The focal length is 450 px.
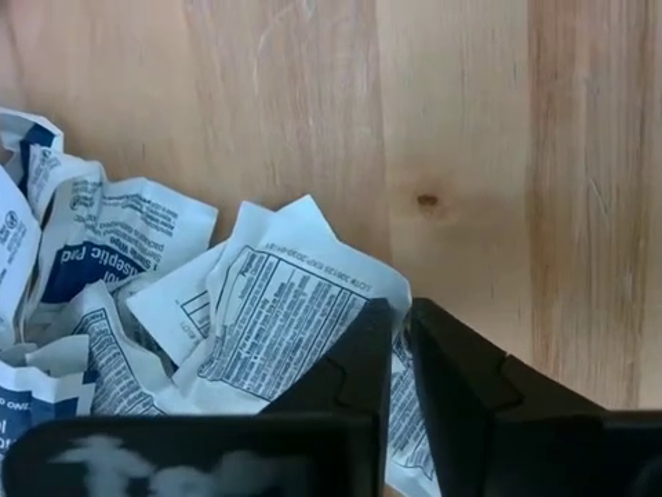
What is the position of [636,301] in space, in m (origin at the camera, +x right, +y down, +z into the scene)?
(0.071, 0.012, 0.098)

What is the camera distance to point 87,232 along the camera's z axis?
0.113 metres

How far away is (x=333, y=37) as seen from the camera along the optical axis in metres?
0.098

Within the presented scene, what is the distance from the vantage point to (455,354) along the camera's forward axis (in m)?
0.074

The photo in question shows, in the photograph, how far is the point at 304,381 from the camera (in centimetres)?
6.6

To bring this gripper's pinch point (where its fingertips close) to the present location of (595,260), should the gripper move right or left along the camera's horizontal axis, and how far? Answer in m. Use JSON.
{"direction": "right", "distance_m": 0.041}

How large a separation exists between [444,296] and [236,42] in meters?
0.076

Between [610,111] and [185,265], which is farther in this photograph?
[185,265]

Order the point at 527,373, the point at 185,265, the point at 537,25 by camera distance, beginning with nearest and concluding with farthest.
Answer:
the point at 527,373, the point at 537,25, the point at 185,265

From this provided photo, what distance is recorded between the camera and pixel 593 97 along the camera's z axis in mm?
89

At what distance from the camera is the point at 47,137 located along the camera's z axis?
0.359ft

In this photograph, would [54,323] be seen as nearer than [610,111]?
No

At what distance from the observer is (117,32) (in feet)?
0.356

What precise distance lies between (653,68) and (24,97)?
14.7cm

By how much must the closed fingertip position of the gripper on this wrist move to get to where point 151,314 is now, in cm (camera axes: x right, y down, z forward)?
(-6.3, -0.2, 0.4)

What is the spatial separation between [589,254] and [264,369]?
8.0cm

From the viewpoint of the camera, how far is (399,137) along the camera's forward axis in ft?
0.329

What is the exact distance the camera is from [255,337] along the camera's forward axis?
109 mm

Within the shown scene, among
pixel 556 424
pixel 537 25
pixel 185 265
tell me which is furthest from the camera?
pixel 185 265

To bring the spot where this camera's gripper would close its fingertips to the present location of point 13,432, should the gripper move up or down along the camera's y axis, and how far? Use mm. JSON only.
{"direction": "down", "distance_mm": 26}

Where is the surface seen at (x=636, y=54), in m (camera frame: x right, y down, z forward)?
(0.062, -0.040, 0.085)

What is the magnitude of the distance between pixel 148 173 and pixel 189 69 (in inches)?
1.10

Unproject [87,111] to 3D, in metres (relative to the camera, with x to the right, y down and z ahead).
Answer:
(-0.060, -0.034, 0.116)

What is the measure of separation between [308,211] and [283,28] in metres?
0.041

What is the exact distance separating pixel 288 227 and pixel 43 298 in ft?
0.208

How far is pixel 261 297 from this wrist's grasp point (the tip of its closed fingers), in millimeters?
36

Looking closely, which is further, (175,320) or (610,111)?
(175,320)
